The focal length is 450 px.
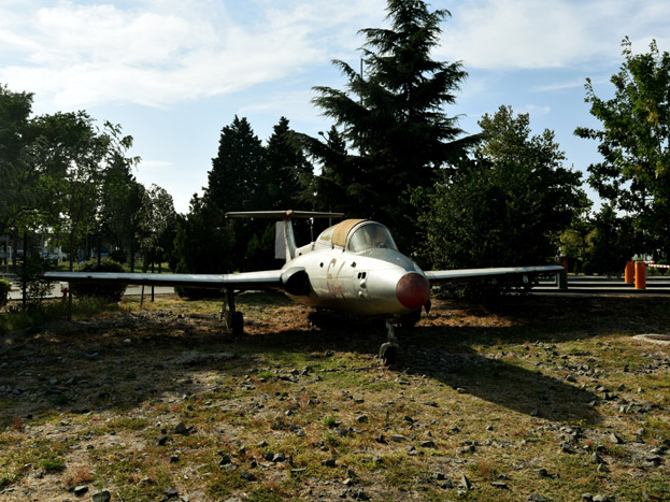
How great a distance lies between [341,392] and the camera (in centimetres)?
779

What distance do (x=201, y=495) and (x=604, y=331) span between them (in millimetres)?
12792

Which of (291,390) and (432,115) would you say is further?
(432,115)

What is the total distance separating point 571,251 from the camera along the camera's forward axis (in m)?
47.4

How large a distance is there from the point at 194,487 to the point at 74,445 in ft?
6.85

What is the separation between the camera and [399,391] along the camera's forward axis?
7839mm

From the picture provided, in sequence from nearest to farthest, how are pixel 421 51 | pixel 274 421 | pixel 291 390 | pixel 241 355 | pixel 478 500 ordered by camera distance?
pixel 478 500 < pixel 274 421 < pixel 291 390 < pixel 241 355 < pixel 421 51

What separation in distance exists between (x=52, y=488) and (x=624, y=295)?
73.0 ft

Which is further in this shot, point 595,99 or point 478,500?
point 595,99

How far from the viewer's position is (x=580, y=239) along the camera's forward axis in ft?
157

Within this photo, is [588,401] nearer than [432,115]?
Yes

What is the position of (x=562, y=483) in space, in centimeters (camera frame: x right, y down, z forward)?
(236, 240, 460)

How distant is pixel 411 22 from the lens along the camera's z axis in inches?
994

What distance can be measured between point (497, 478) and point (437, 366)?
16.2ft

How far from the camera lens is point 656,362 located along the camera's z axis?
9.50 metres

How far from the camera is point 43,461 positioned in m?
5.18

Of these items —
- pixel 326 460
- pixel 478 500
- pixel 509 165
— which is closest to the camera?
pixel 478 500

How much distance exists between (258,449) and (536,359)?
23.4 feet

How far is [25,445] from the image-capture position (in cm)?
569

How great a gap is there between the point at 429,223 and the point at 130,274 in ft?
35.5

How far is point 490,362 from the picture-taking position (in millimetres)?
9877

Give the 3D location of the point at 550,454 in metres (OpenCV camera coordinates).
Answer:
(2.55, 2.40, 5.27)

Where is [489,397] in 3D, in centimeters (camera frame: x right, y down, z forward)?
(259, 244, 746)
